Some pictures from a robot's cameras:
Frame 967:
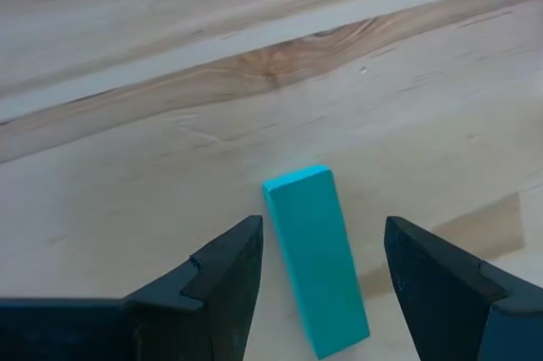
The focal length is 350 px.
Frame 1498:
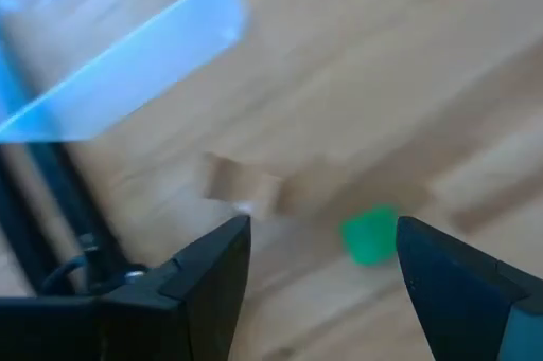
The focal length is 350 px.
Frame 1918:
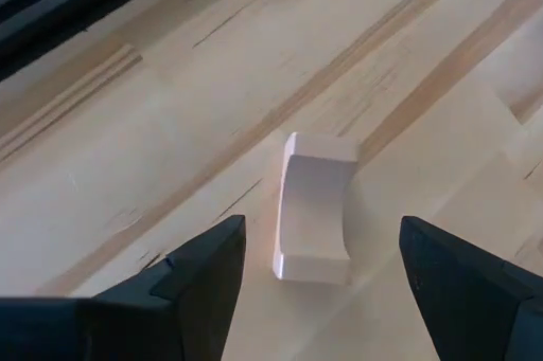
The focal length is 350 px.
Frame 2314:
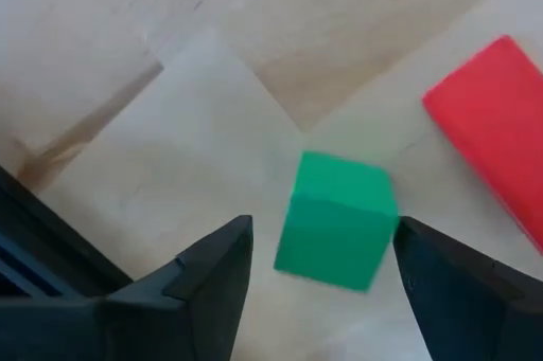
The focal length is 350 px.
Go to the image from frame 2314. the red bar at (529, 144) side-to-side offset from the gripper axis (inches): right 2.2
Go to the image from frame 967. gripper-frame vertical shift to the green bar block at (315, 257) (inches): down 0.7
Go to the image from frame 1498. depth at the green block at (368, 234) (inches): 8.9
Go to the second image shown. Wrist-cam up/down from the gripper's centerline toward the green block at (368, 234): down
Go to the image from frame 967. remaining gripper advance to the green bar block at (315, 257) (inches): 0.5
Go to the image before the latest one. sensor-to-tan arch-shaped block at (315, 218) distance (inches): 6.5
